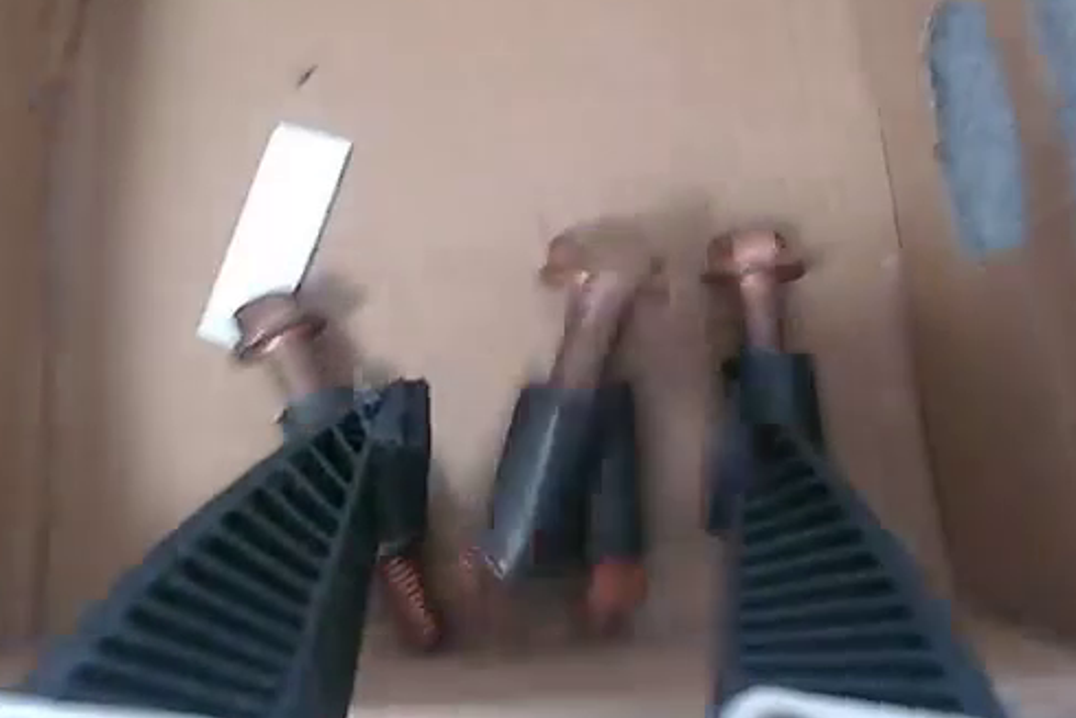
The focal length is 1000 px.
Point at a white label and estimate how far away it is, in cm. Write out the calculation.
Position in the image: (279, 233)
Opposite edges: (232, 353), (316, 131)
Apparent span = sqrt((316 - 232)^2 + (353 - 131)^2) = 237 px
Physical span: about 5.1 cm
Distance = focal length * physical span / apparent span = 1000 * 5.1 / 237 = 21.5 cm
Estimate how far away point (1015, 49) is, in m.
0.164
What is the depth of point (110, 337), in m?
0.211
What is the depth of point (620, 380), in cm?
20.3
